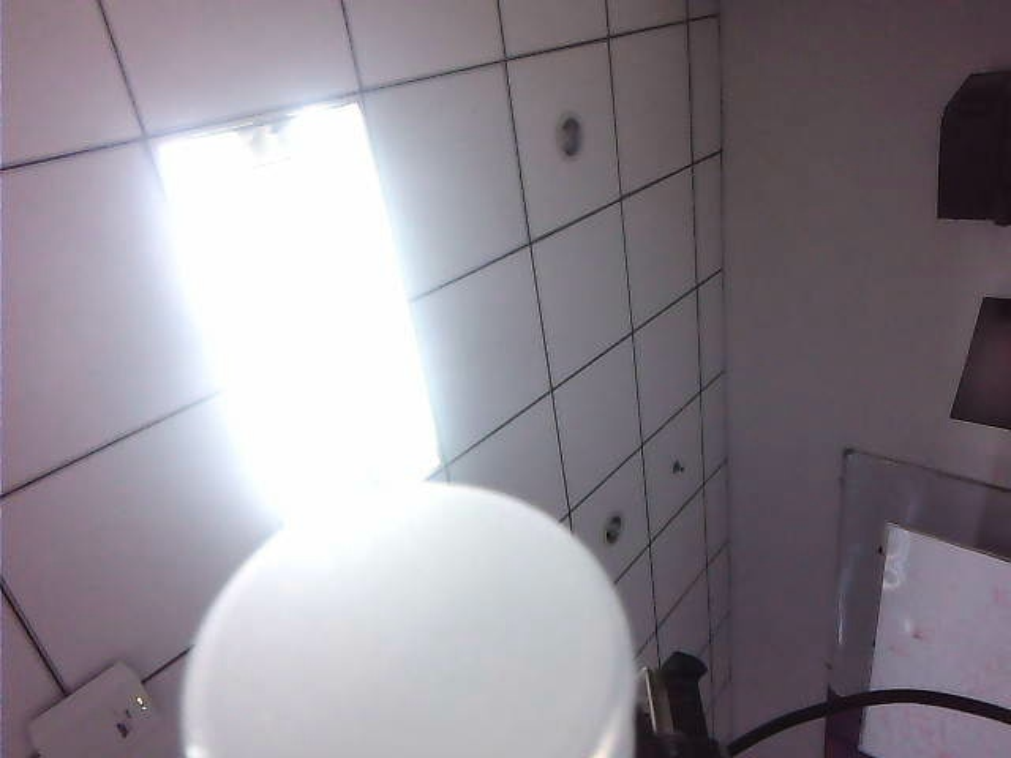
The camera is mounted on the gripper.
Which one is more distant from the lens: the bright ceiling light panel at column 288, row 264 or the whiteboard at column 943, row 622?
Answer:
whiteboard
